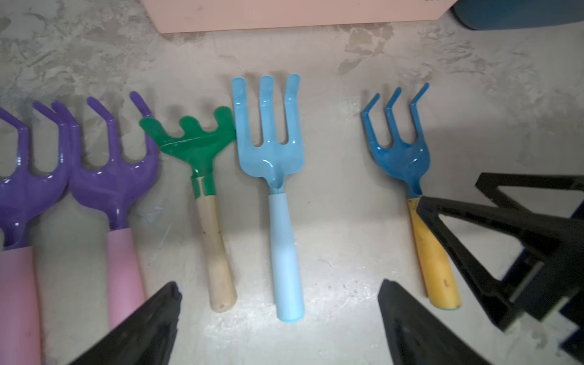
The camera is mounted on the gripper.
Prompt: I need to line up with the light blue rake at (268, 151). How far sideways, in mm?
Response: 16 left

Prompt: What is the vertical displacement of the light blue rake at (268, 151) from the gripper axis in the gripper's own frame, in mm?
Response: 18 up

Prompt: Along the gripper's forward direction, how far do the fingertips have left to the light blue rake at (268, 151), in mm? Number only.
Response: 128

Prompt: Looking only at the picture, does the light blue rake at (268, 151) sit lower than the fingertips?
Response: no

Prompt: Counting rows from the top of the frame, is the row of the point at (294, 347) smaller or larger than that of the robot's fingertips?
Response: larger

